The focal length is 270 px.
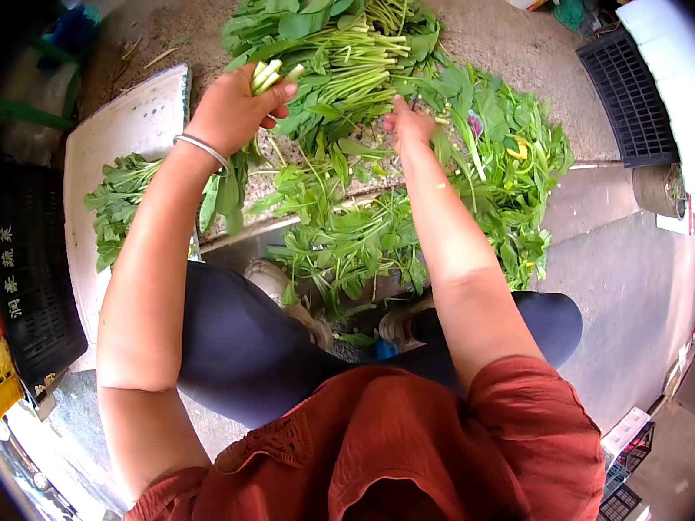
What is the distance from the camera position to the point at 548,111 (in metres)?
0.461

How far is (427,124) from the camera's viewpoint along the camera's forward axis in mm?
367

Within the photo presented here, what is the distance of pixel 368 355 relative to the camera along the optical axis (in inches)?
28.75

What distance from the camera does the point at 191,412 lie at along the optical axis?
724mm

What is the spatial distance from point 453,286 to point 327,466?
8.71 inches

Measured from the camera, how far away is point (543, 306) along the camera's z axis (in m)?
0.327

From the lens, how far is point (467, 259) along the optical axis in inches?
10.89

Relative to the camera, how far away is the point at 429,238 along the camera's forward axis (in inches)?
12.38

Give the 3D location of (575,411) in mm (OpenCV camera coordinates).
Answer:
(163, 108, 116)

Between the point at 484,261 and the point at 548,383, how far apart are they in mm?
157

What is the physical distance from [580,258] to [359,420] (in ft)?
3.395

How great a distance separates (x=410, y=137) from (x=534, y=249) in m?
0.432

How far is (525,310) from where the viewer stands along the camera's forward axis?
338 mm

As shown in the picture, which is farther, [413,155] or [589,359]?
[589,359]

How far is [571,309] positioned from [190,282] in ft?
1.701

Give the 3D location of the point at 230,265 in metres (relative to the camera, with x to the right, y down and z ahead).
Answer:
(-0.306, 0.010, 0.652)

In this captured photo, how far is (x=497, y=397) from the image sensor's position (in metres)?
0.162

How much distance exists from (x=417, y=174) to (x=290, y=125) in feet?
0.778

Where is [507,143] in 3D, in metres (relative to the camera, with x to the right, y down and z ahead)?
(0.299, -0.228, 0.407)
